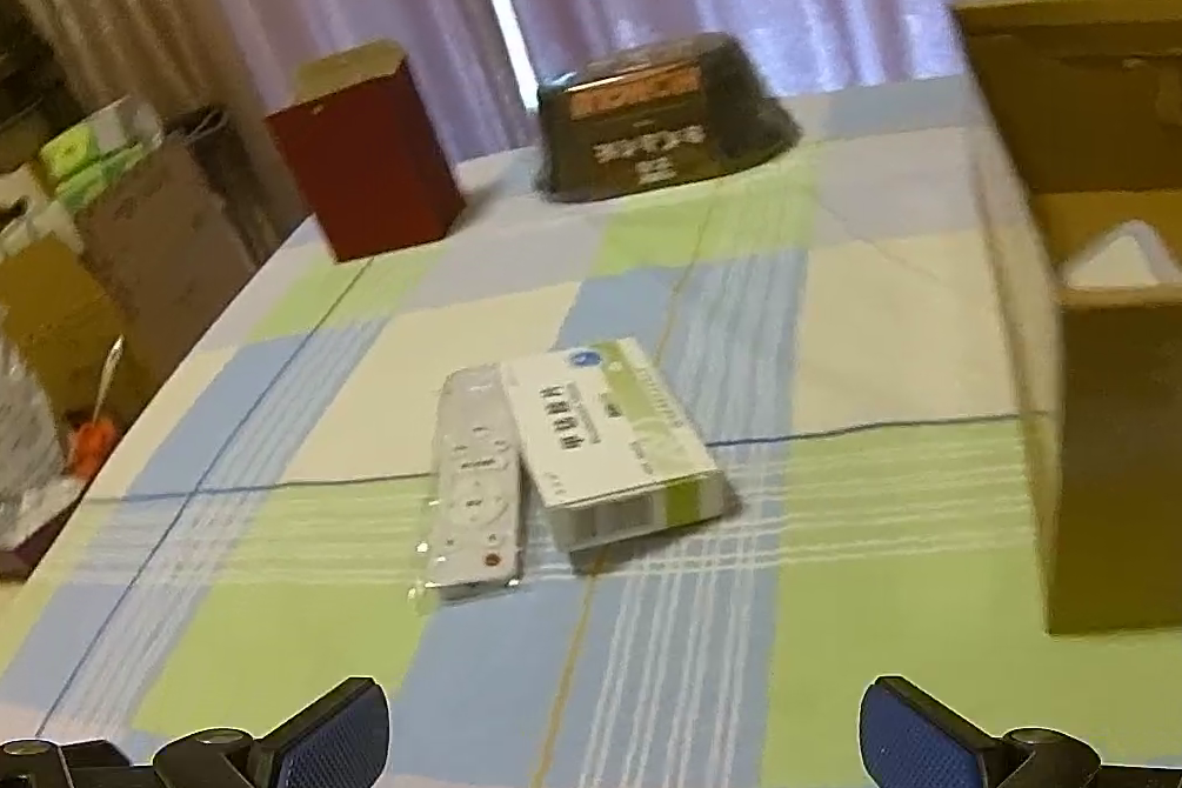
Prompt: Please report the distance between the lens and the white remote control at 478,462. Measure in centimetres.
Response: Approximately 40.9 cm.

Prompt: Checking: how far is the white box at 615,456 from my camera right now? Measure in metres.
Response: Roughly 0.357 m from the viewpoint.

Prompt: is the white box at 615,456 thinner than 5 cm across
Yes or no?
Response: no

